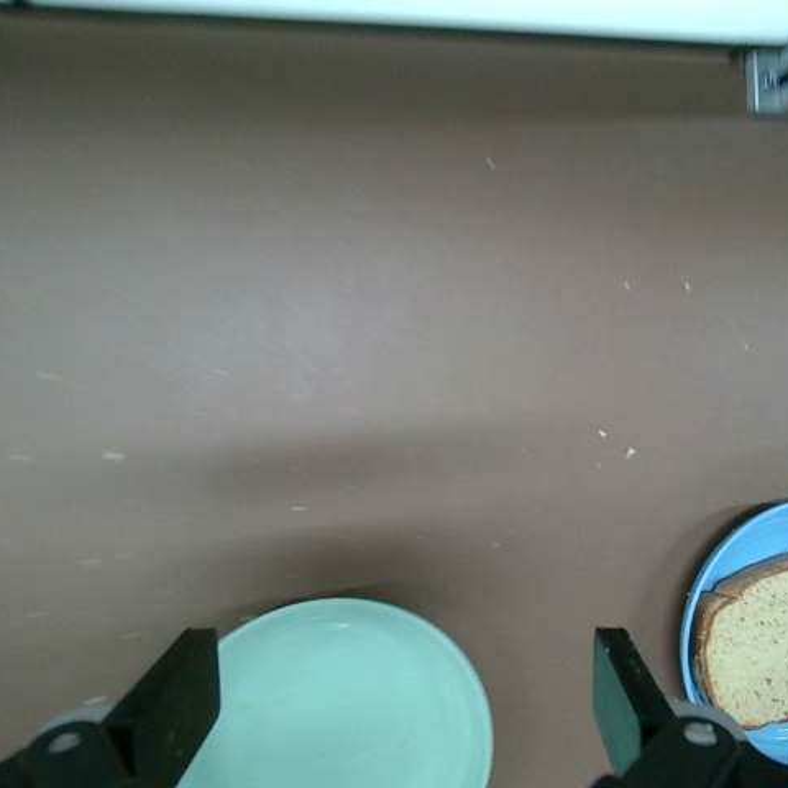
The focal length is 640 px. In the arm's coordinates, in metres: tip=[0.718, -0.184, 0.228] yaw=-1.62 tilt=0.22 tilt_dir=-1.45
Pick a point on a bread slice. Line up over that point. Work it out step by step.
Bread slice: at (783, 641)
Spot straight below the gripper: (352, 484)
Offset right in the image ≈ 0.297 m
Offset up in the image ≈ -0.127 m
Image right, in the arm's axes = (cos(yaw), sin(yaw)) = (cos(-1.62), sin(-1.62)) = (-0.049, -0.999)
Image up, in the arm's axes = (-sin(yaw), cos(yaw)) = (0.999, -0.049)
Move = offset right × image right + offset up × image up = 0.297 × (-0.049, -0.999) + (-0.127) × (0.999, -0.049) = (-0.141, -0.290) m
Goal = tip + move = (0.718, -0.184) + (-0.141, -0.290) = (0.577, -0.474) m
Distance to move = √((-0.141)² + (-0.290)²) = 0.322 m
Lined up already (within 0.02 m)? 0.322 ≥ 0.02, so no
